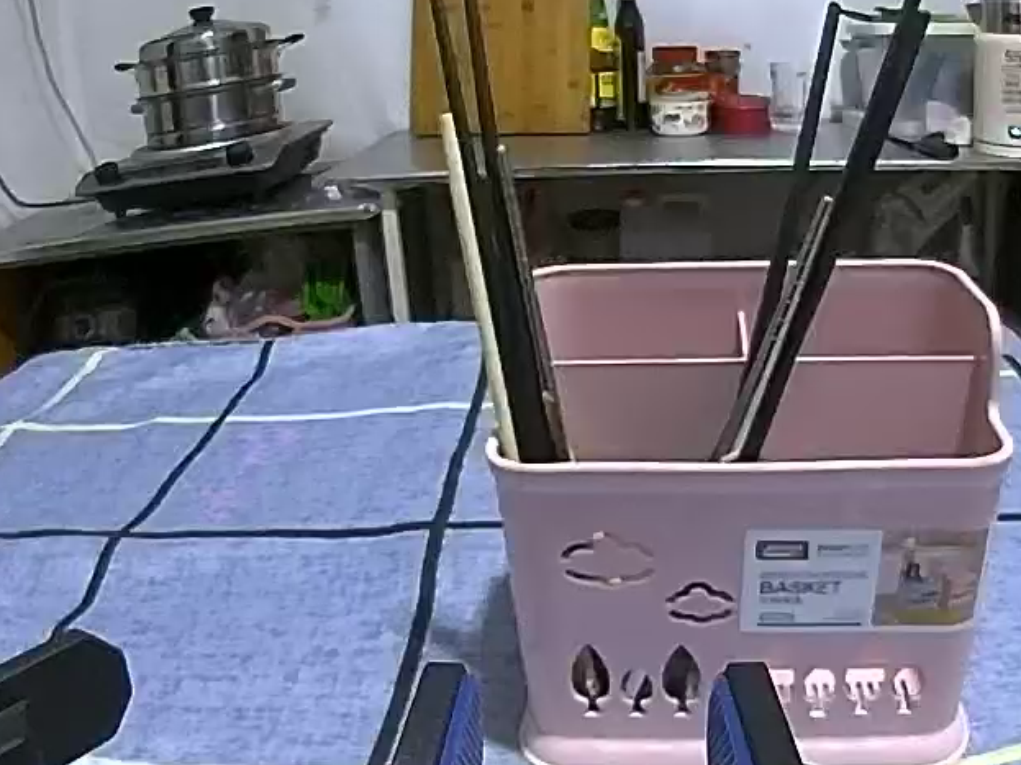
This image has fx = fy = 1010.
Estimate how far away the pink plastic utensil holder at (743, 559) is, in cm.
24.8
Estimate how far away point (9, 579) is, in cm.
38.3
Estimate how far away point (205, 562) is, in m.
0.391
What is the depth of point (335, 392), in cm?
55.5
